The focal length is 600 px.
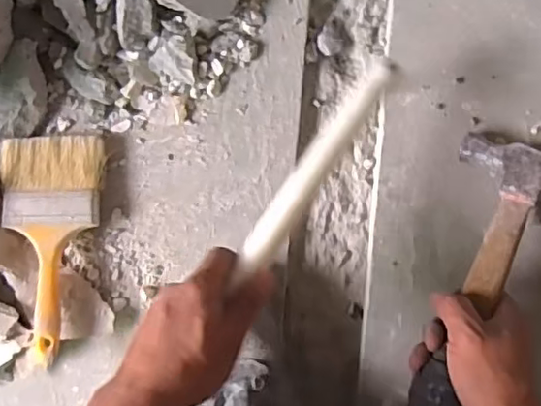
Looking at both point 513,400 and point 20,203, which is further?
point 20,203

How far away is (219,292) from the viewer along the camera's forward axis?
45.2cm

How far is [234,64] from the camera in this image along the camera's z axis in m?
0.575

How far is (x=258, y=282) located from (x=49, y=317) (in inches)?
9.13

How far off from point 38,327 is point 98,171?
0.159 metres

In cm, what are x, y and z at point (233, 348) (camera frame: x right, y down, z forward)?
(-2.7, 10.4, 44.4)

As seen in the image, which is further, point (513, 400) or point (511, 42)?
point (511, 42)

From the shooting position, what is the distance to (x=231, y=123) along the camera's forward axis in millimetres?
584

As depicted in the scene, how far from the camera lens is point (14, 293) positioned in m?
0.599

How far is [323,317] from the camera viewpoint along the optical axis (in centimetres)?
60.6

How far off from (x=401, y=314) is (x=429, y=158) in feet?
0.489

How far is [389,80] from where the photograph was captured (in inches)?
19.15

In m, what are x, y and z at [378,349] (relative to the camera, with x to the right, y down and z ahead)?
(0.102, 0.138, 0.586)

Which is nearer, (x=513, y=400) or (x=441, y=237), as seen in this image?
(x=513, y=400)

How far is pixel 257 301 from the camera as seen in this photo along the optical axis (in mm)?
467

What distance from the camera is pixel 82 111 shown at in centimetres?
59.8

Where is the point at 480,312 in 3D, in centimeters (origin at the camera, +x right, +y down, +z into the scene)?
(16.6, 8.6, 49.0)

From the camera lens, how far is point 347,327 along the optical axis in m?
0.605

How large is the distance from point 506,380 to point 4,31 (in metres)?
0.514

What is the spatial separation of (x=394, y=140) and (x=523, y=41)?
5.75 inches

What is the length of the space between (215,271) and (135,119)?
0.687ft
